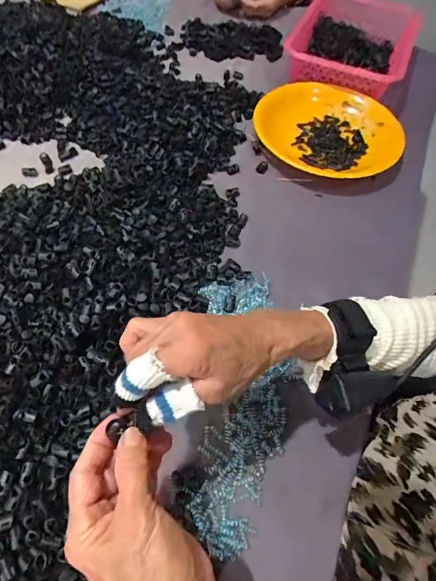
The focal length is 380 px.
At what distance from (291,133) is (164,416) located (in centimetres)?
56.3

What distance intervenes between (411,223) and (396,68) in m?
0.630

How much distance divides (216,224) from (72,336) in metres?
0.243

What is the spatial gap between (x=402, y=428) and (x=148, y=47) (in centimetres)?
83.0

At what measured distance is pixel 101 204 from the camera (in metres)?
0.511

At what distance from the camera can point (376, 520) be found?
0.315 m

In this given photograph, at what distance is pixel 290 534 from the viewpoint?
0.399 m

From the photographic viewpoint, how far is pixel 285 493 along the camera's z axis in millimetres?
416

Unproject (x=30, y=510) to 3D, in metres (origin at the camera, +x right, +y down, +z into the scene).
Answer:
(-0.160, 0.189, 0.321)

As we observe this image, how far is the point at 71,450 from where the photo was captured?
35.4 centimetres

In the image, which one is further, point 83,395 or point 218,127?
point 218,127

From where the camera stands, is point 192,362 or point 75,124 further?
point 75,124

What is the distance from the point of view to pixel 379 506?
326mm

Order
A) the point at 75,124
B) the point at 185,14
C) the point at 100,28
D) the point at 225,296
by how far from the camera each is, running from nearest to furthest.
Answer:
the point at 225,296, the point at 75,124, the point at 100,28, the point at 185,14

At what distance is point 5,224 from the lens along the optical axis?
0.463 metres

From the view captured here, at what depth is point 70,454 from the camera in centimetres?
35.1

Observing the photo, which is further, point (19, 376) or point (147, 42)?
point (147, 42)

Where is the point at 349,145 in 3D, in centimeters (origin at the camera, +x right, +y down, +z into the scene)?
(22.5, -24.8, 64.3)

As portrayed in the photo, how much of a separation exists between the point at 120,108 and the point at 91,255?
317mm

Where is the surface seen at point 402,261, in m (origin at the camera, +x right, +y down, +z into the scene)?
(0.702, -0.109, 1.427)

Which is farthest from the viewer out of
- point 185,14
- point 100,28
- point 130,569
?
point 185,14

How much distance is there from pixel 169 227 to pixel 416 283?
131.4 centimetres

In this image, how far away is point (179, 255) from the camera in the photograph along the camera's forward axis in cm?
48.7
